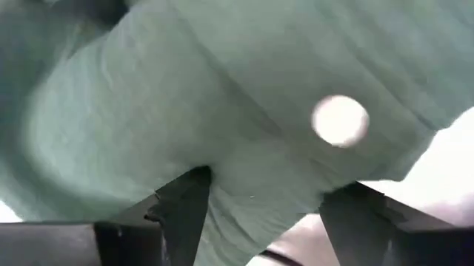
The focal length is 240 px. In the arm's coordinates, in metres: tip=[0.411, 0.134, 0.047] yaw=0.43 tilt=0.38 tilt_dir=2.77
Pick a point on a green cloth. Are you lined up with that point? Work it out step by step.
Green cloth: pixel (161, 94)
Where the gripper would land: (261, 175)
Offset right in the picture ≈ -0.040 m
Offset up in the picture ≈ 0.036 m
Picture right, in the arm's axes = (cos(yaw), sin(yaw)) = (cos(0.43), sin(0.43)) = (0.909, 0.417)
Picture up, in the arm's axes = (-sin(yaw), cos(yaw)) = (-0.417, 0.909)
Move = offset right × picture right + offset up × picture up = -0.040 × (0.909, 0.417) + 0.036 × (-0.417, 0.909) = (-0.051, 0.016) m
New position = tip + move = (0.411, 0.134) + (-0.051, 0.016) = (0.360, 0.150) m
Length of the move = √((-0.051)² + 0.016²) = 0.053 m
Lined up (within 0.02 m)? 0.053 ≥ 0.02, so no
